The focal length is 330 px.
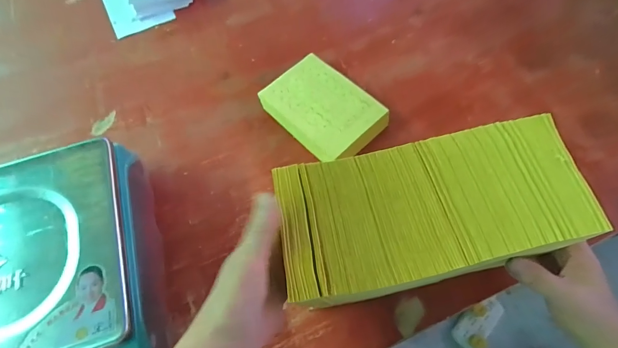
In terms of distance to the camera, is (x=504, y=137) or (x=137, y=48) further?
(x=137, y=48)

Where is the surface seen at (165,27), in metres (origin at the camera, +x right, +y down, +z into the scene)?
(-0.267, -0.272, 0.608)

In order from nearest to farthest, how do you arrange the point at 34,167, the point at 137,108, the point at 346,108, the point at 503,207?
the point at 503,207 < the point at 34,167 < the point at 346,108 < the point at 137,108

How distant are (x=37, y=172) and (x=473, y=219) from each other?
0.451 m

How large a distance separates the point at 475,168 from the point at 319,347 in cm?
26.0

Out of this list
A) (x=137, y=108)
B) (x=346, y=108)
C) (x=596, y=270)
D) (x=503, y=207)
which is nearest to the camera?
(x=503, y=207)

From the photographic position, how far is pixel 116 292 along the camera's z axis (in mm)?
312

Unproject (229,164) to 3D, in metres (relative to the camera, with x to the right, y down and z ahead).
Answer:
(-0.119, -0.014, 0.487)

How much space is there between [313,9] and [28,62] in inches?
20.30

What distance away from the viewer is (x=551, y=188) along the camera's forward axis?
0.281 metres

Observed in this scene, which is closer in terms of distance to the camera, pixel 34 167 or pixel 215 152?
pixel 34 167

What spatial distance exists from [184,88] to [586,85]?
0.647m

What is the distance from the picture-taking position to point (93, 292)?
0.312 m

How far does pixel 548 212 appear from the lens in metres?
0.274

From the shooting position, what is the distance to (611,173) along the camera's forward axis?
0.461 meters

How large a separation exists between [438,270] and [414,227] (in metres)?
0.038

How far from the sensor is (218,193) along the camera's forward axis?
466 mm

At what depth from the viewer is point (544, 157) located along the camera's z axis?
0.293 meters

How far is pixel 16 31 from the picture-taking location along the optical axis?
0.609 m

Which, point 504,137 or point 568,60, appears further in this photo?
point 568,60

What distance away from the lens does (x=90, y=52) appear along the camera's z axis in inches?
22.97

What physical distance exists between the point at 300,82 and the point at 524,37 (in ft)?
1.348

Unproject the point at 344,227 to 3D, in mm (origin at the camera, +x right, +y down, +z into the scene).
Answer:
(30, 45, 278)
